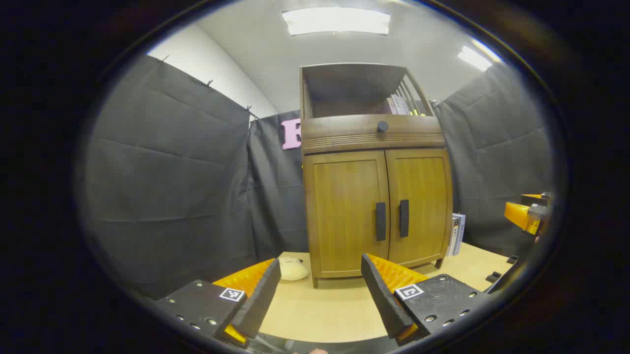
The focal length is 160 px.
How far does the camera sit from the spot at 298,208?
131.5 cm from the camera.

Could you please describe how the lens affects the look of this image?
The wide fisheye-style lens bends straight lines and leaves dark, rounded borders around the view.

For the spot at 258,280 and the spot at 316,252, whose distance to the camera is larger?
That's the spot at 316,252.

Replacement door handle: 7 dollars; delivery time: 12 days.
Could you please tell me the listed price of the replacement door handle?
The replacement door handle is listed at 7 dollars.

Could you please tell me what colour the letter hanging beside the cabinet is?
Pink

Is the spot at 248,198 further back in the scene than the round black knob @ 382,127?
yes

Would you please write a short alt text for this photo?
A robot gripper faces a wooden cabinet with two closed doors, surrounded by dark curtains.

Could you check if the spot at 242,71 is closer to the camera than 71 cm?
no

